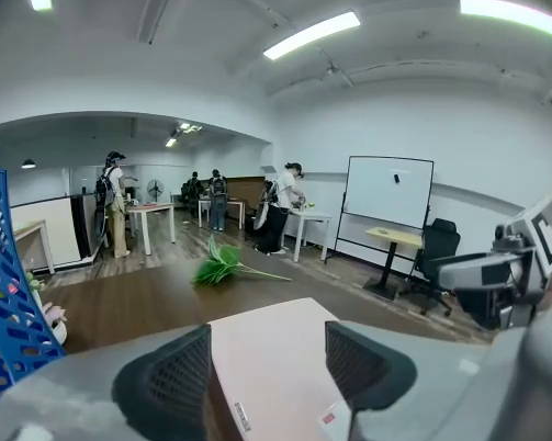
1. Depth to the spot at pixel 416,228, please. Report lengths in m. Reply in plain English.
It's roughly 1.81 meters from the lens.
2. I'd like to know how much farther the spot at pixel 266,102 is than the spot at pixel 407,143 from where the camera is. Report lengths in m. Reply in plain English.
Close to 1.22 meters.
3. How far off is the spot at pixel 329,193 from whoever took this picture, in m? Reply in plain English.
Its depth is about 2.83 meters.
4. What's the camera's distance to the spot at pixel 353,315, in m? Reply in plain English.
0.34 meters.
5. Between the spot at pixel 313,162 and the spot at pixel 288,224, how much farther out is the latter, in m? Reply in plain English.
My estimate is 0.74 meters.
